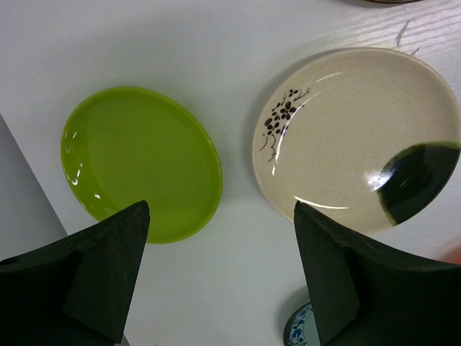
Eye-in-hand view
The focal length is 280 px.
Between saying the cream plate near (361, 137) is on the photo's right and saying it is on the photo's left, which is accurate, the first or the second?
The first.
Suppose the image is mirrored so that its left and right trade places. Is the lime green plate near (140, 169) then on the left or right side?
Right.
